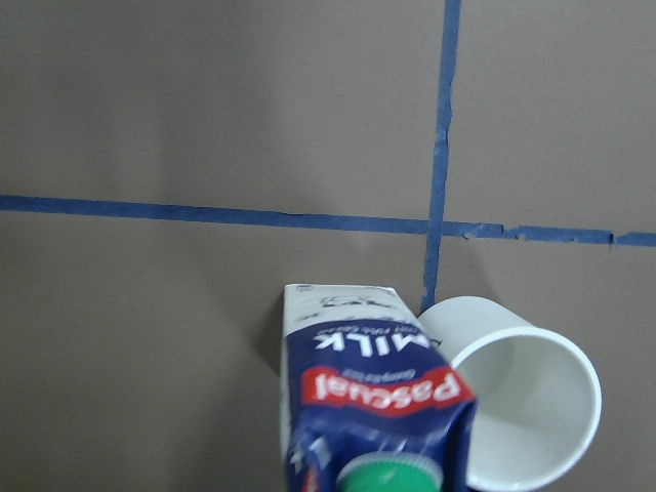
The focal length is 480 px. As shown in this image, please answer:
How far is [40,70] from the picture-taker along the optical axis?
11.37 inches

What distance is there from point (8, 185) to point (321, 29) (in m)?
0.22

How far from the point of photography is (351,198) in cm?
31.5

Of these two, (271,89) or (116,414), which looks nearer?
(271,89)

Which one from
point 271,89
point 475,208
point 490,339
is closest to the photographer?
point 490,339

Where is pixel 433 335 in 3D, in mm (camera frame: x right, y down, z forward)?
(63, 52, 287)

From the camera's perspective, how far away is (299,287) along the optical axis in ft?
1.02

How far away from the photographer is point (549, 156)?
0.32 metres

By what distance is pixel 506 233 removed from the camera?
32.6 centimetres

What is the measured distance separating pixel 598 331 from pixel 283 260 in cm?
23.2

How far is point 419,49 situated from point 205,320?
22.5cm

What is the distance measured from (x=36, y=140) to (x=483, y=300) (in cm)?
30.3

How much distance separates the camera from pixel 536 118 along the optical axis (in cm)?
31.5

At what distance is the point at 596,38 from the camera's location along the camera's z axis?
30.9cm

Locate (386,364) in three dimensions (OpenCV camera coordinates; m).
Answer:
(0.023, 0.045, 0.184)

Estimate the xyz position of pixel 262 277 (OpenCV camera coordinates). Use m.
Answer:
(-0.044, 0.019, 0.319)

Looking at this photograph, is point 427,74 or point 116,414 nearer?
point 427,74

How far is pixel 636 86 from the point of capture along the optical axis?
0.32 metres

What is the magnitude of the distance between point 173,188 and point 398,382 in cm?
20.1

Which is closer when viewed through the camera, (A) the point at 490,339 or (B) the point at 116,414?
(A) the point at 490,339

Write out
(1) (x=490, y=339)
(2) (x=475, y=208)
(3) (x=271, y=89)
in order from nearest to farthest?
1. (1) (x=490, y=339)
2. (3) (x=271, y=89)
3. (2) (x=475, y=208)

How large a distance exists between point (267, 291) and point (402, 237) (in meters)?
0.10

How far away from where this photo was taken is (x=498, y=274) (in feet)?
1.08
